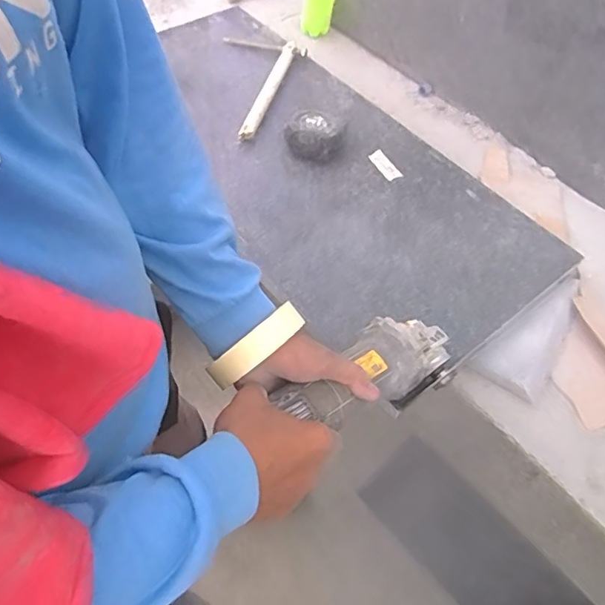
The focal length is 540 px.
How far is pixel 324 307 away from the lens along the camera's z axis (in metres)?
0.639

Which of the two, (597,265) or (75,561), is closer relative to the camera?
(75,561)

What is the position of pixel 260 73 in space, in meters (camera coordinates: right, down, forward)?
(-0.071, -0.382, 0.903)

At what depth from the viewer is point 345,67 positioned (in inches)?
41.43

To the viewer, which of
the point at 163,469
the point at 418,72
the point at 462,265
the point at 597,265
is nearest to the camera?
the point at 163,469

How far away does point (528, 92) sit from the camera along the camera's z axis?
2.810 feet

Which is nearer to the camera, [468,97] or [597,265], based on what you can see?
[597,265]

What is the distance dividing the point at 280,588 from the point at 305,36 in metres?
1.158

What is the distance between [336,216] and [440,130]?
0.329 m

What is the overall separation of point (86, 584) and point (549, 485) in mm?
523

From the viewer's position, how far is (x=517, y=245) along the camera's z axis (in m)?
0.727

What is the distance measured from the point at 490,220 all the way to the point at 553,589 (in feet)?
3.210

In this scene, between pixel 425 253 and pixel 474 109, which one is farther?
pixel 474 109

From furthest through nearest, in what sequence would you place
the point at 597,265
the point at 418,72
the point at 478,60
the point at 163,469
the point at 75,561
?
the point at 418,72, the point at 478,60, the point at 597,265, the point at 163,469, the point at 75,561

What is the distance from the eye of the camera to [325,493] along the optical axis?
4.224ft

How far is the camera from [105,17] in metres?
0.303

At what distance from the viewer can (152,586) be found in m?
0.321

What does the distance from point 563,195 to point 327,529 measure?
865 millimetres

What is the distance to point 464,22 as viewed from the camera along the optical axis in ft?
2.882

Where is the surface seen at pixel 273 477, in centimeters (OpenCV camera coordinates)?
(-2.1, 12.2, 37.6)

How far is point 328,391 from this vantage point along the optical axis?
471mm

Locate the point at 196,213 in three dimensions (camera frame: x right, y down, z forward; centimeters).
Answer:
(-8.1, -6.8, 40.7)

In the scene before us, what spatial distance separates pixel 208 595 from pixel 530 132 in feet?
3.508
